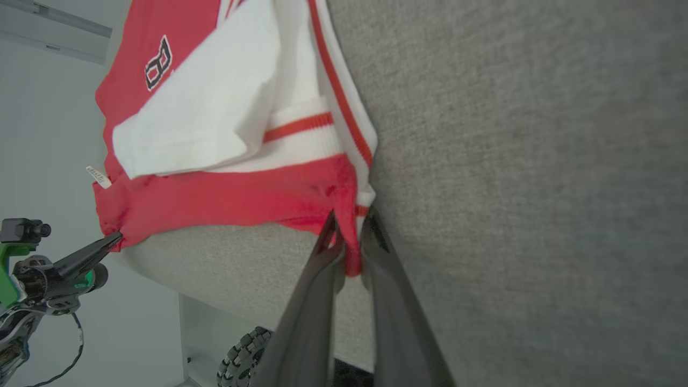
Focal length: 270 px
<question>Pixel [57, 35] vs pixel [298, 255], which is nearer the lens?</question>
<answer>Pixel [298, 255], I think.</answer>
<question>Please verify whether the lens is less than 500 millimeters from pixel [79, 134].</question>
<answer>No.</answer>
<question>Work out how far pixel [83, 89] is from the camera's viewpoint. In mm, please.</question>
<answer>It's about 836 millimeters away.</answer>
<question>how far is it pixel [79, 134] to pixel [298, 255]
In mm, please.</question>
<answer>About 1093 millimeters apart.</answer>
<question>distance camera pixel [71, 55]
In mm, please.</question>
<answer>Roughly 820 millimeters.</answer>
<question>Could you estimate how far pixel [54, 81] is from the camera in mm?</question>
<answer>Roughly 780 millimeters.</answer>
